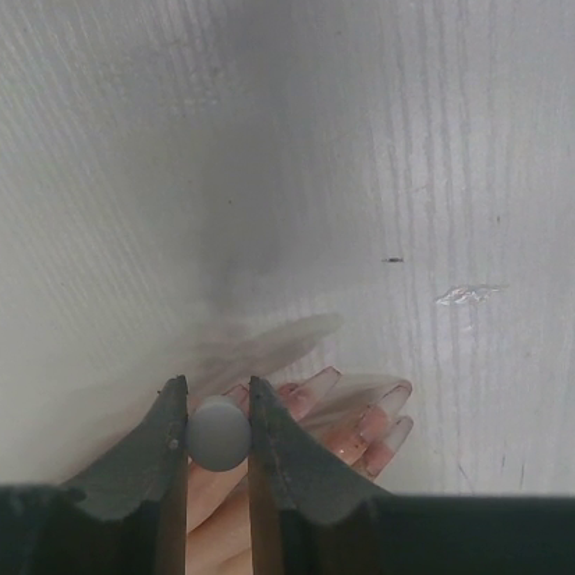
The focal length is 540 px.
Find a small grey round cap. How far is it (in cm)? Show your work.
Location: (219, 433)
Edges: (218, 396), (218, 471)
Apparent size = 471 - 396 = 75 px
Actual size: about 1.7 cm
Distance = focal length * actual size / apparent size = 540 * 1.7 / 75 = 12.2 cm
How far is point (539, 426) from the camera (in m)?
0.18
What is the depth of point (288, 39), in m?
0.12
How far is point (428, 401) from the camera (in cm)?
17.9
